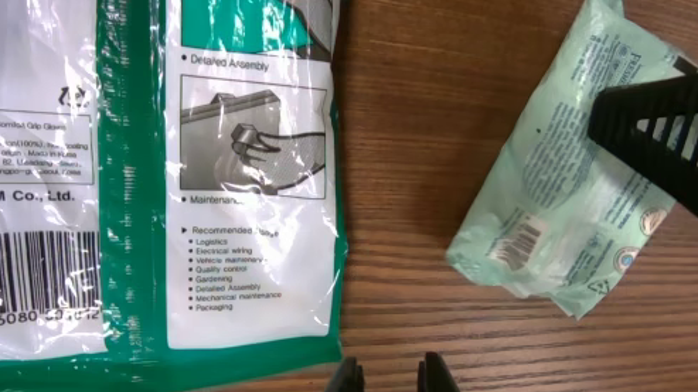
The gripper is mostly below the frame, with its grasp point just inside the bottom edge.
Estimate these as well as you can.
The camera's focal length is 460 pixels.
Quick one: lateral offset from the jaws to the barcode near x=31, y=269?
[A] 11 cm right
[B] 11 cm left
B

Is the closest approach of the TCP's axis to the wipes pack near x=567, y=212 within 3.6 cm?
[A] No
[B] Yes
A

Still short of the wipes pack near x=567, y=212 after the jaws advance 4.8 cm straight ahead?
[A] No
[B] Yes
B

